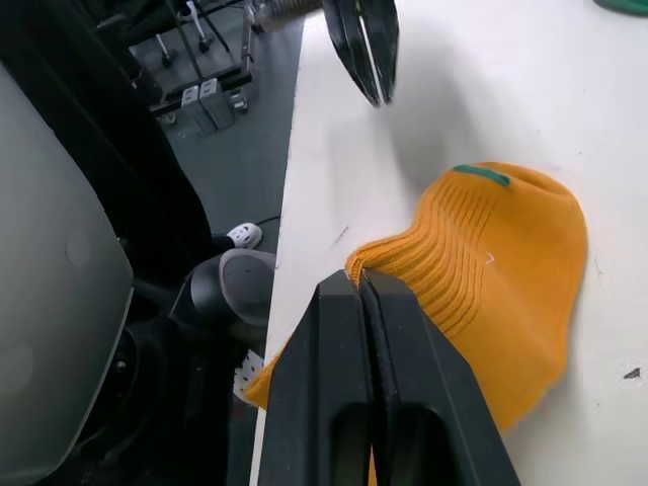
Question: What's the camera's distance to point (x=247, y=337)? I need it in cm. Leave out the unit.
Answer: 38.6

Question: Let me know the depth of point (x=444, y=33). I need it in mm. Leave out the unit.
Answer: 323

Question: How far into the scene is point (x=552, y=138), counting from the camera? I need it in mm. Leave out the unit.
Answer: 224

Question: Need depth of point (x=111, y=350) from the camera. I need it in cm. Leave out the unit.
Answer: 22.4

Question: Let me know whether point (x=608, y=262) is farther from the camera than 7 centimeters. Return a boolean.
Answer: true

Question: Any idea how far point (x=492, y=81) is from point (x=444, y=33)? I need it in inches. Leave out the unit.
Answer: 3.3

